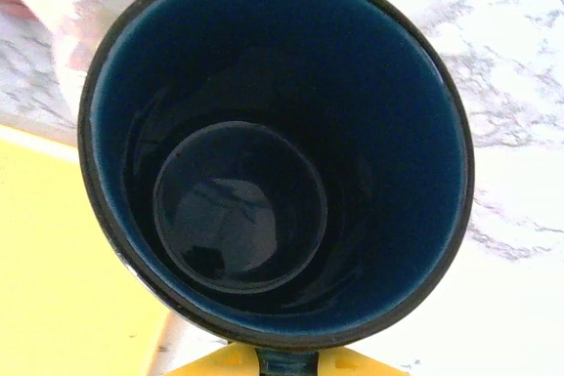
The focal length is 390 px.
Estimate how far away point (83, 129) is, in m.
0.070
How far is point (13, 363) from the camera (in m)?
0.226
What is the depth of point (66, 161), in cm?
25.4
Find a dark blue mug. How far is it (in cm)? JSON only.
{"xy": [277, 164], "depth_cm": 14.5}
